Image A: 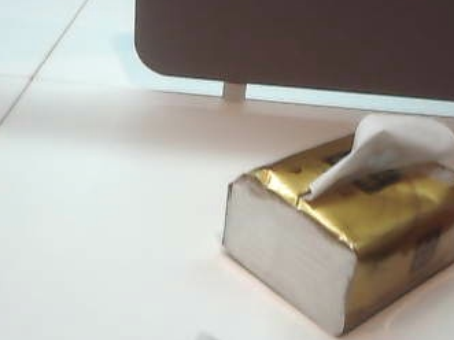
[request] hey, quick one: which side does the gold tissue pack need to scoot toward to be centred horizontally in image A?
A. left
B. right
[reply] A.
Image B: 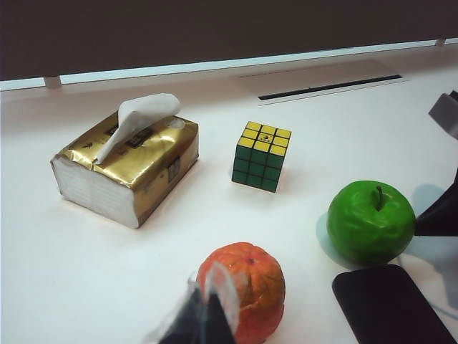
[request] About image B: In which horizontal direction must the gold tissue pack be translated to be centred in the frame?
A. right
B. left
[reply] A.
